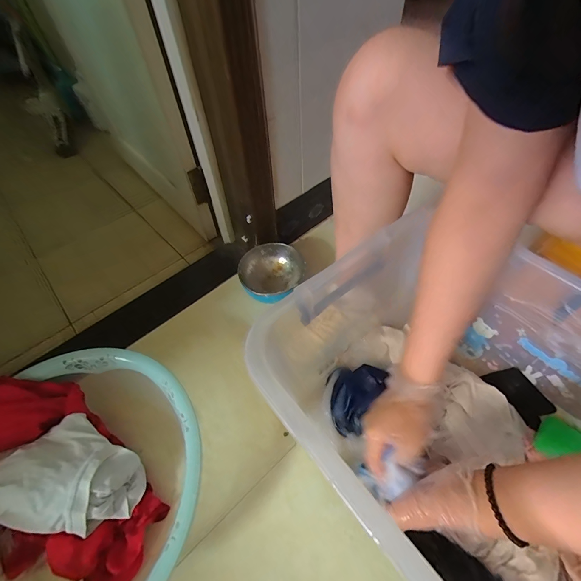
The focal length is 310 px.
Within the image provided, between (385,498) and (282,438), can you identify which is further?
(282,438)

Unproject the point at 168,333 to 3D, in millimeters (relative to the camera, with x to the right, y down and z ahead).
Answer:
(-261, 92, 659)

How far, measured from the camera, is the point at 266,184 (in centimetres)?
65.0

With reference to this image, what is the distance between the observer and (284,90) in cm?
55.2

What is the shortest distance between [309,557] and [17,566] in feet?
1.300

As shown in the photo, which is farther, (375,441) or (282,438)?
(282,438)

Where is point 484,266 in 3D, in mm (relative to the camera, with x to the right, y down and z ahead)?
(197, -24, 312)

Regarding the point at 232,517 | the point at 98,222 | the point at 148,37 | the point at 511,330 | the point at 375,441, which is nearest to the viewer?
the point at 375,441

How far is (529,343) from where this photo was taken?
0.407 m

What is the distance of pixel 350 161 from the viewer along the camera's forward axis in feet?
1.288

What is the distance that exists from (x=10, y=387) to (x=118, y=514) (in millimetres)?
249

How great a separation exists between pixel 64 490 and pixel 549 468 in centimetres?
54.8

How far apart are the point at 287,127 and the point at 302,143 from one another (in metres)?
0.065

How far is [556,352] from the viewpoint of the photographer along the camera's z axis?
0.383 metres

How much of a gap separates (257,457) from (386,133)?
20.18 inches

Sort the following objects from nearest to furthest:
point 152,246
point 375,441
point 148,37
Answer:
point 375,441 < point 148,37 < point 152,246

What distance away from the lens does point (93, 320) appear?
737 mm

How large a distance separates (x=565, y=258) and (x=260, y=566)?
0.627 m

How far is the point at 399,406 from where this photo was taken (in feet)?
1.115

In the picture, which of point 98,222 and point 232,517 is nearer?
point 232,517

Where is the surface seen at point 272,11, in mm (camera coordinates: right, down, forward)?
(-26, -415, 458)

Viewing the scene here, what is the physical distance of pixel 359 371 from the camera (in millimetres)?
499

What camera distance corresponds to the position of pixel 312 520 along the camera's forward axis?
0.456 metres
